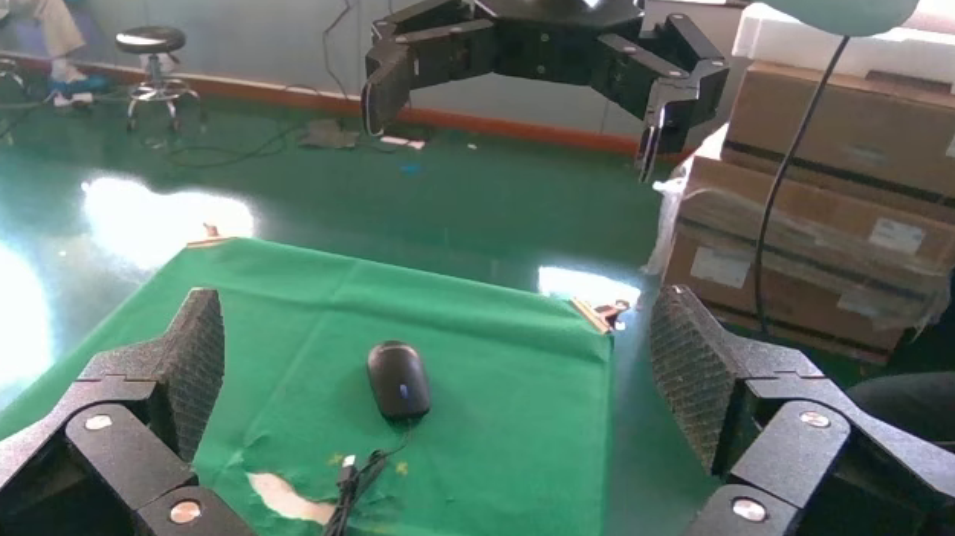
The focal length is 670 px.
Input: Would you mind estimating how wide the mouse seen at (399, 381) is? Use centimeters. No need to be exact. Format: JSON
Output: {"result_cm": 6}
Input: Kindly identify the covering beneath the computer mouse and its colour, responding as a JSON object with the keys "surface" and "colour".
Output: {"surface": "cloth", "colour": "green"}
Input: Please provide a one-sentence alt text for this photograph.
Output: A wired black computer mouse rests on a green cloth, with robotic grippers in view and cardboard boxes stacked to the right.
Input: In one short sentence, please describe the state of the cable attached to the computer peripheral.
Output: The cable is gathered into a bundle.
